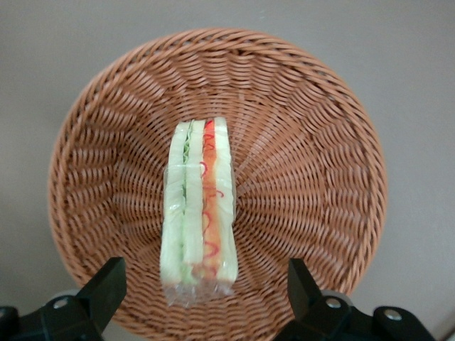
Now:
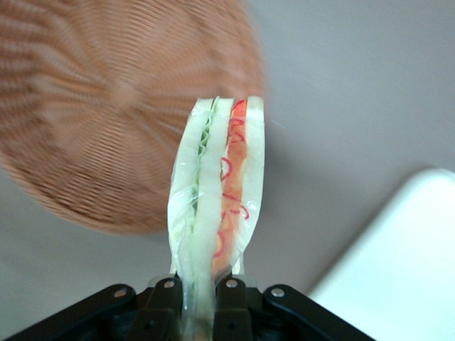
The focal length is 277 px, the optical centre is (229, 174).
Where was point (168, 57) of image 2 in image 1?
[269, 164]
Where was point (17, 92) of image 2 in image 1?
[94, 182]
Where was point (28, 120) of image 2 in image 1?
[99, 212]
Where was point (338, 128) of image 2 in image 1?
[422, 246]
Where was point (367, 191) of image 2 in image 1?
[442, 307]
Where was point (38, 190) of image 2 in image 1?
hidden
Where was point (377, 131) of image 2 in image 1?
out of view
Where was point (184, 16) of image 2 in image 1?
[295, 128]
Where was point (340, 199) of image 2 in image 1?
[413, 313]
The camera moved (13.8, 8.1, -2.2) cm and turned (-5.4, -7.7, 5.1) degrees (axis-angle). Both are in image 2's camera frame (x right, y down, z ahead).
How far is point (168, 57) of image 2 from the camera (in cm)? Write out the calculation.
Match in image 1: (269, 164)
Lens distortion: small
Corrected for the turn = (269, 164) rotated by (5.4, 7.7, -5.1) degrees = (306, 132)
Parallax in x = 306 − 168 = 138 px
Pixels from centre = 306 − 229 = 77 px
Depth = (focal length × move right − pixels from centre × move ahead) ÷ parallax = (277 × 13.8 − 77 × (-2.2)) ÷ 138 = (3822.6 − (-169.4)) ÷ 138 = 3992 ÷ 138 = 28.9 cm
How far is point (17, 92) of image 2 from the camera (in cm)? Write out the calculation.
Match in image 1: (94, 182)
Lens distortion: small
Corrected for the turn = (94, 182) rotated by (5.4, 7.7, -5.1) degrees = (138, 166)
Parallax in x = 138 − 17 = 121 px
Pixels from centre = 138 − 229 = -91 px
Depth = (focal length × move right − pixels from centre × move ahead) ÷ parallax = (277 × 13.8 − (-91) × (-2.2)) ÷ 121 = (3822.6 − 200.2) ÷ 121 = 3622.4 ÷ 121 = 29.9 cm
